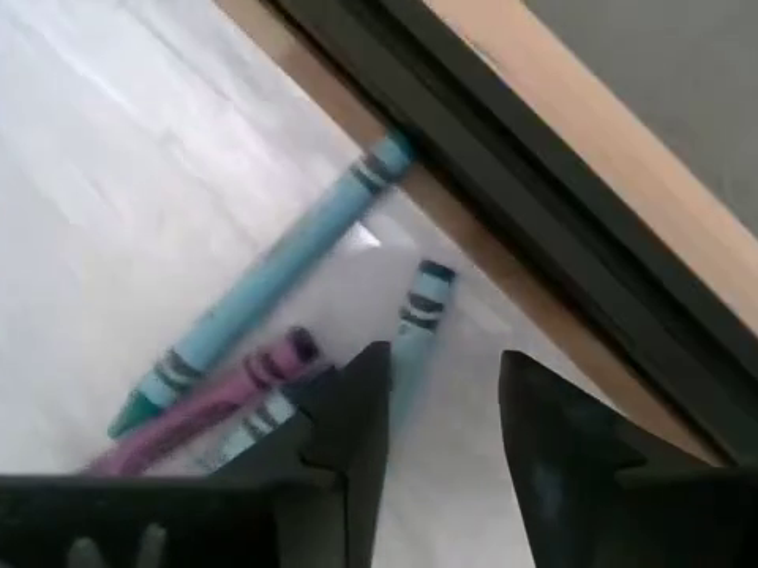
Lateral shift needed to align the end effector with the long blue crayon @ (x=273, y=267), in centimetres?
left: 3.8 centimetres
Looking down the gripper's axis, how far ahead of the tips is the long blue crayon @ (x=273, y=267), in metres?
about 0.015 metres
